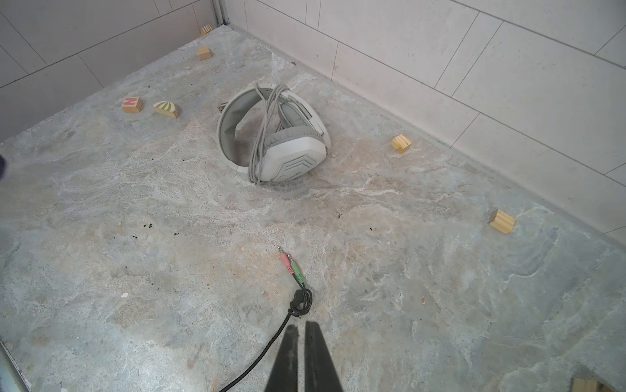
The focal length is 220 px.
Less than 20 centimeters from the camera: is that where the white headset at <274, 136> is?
Nope.
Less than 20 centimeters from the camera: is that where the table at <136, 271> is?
Nope.
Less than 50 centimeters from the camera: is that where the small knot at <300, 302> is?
Yep.
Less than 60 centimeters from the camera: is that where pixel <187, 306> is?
Yep.
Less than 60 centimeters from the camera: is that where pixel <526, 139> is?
Yep.
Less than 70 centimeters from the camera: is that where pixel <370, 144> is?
Yep.
